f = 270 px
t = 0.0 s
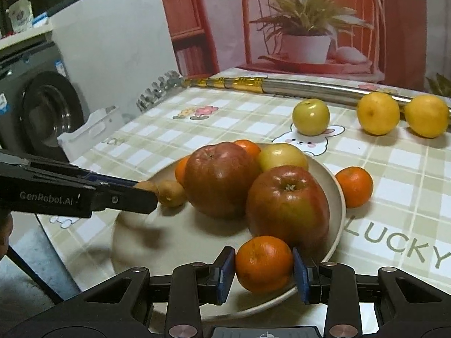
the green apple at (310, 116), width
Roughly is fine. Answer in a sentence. I'd put it at 5 centimetres.
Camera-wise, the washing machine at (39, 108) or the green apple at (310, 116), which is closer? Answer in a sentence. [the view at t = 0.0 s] The green apple sits closer.
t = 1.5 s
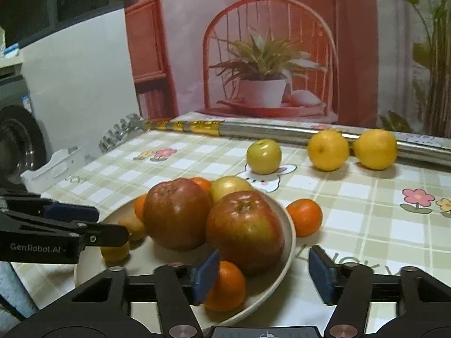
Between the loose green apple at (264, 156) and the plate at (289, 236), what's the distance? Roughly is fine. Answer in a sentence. I'd say 16 centimetres.
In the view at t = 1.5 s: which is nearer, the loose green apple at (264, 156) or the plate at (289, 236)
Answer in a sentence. The plate is closer.
